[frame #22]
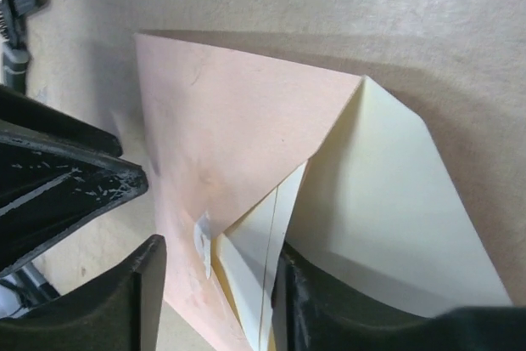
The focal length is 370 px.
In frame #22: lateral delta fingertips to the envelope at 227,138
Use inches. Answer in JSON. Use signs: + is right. {"right_in": 0.2}
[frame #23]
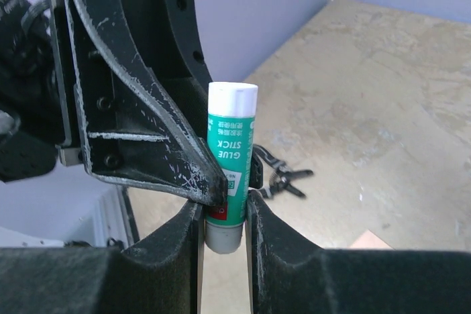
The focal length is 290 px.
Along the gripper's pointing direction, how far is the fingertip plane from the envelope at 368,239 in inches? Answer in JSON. {"estimate_in": 4.2}
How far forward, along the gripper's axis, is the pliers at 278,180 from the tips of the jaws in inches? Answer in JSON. {"estimate_in": 9.7}
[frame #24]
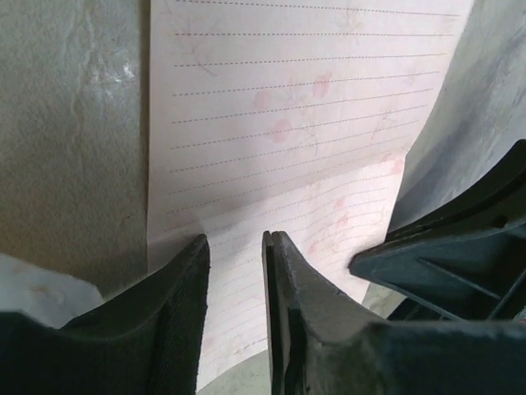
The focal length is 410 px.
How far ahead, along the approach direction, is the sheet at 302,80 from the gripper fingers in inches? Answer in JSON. {"estimate_in": 1.7}
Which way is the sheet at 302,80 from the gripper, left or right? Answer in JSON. {"estimate": "right"}
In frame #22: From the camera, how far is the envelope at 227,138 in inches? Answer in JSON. {"estimate_in": 5.7}
